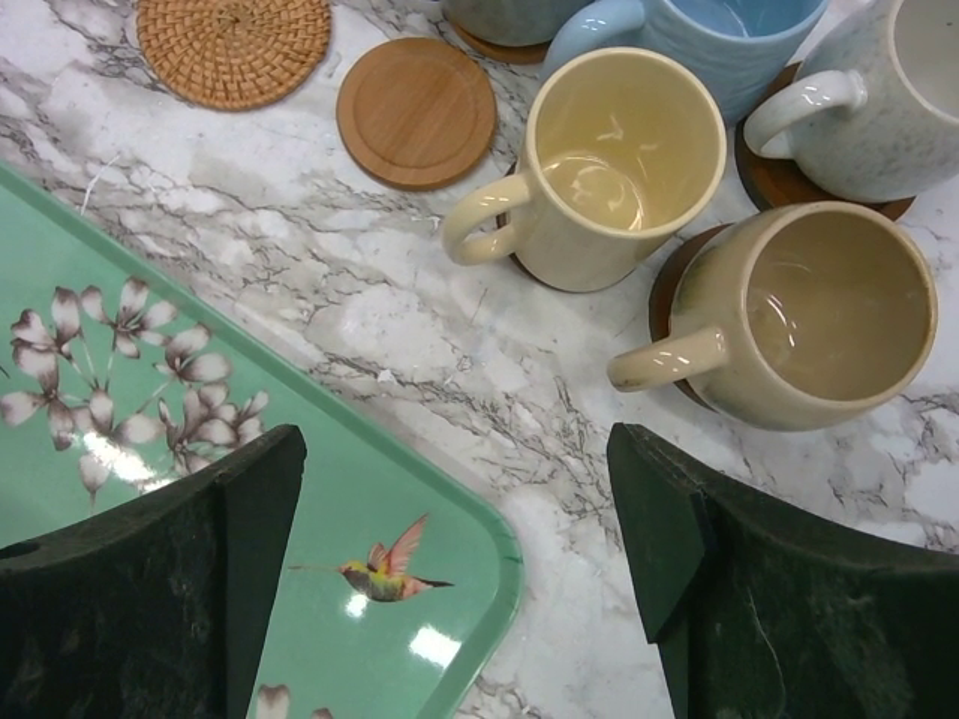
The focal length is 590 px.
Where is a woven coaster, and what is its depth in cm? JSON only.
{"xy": [225, 53], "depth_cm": 33.0}
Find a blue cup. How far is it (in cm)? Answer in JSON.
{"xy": [734, 44], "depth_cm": 25.1}
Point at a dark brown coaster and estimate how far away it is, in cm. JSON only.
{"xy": [773, 183], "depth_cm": 32.9}
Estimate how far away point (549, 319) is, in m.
0.33
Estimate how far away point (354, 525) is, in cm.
30.8
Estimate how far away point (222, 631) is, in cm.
10.0
